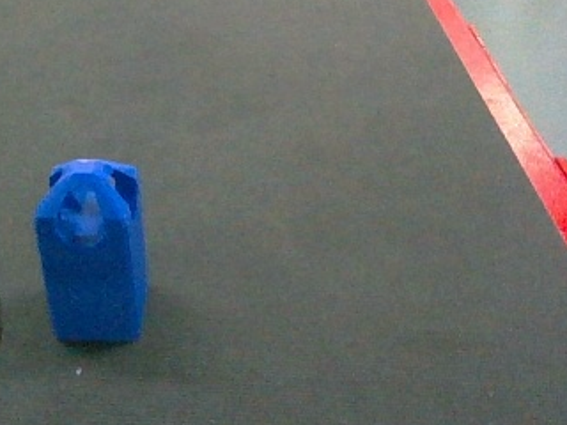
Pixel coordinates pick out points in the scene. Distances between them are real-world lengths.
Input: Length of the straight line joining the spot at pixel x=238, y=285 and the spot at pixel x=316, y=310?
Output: Approximately 4.7 centimetres.
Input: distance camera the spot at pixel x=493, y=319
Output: The camera is 40.5 centimetres from the spot at pixel x=493, y=319.
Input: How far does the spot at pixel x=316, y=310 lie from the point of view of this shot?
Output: Around 40.2 centimetres.
